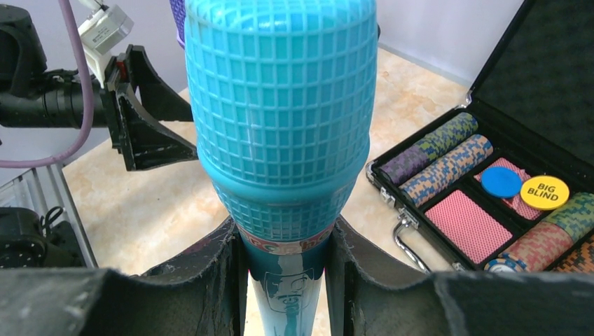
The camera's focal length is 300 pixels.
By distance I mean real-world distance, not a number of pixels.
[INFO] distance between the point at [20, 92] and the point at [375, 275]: 15.4 in
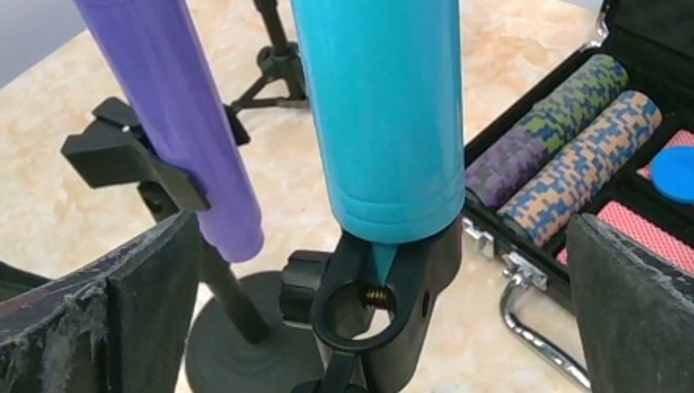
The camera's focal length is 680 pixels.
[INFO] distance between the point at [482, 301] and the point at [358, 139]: 14.2 in
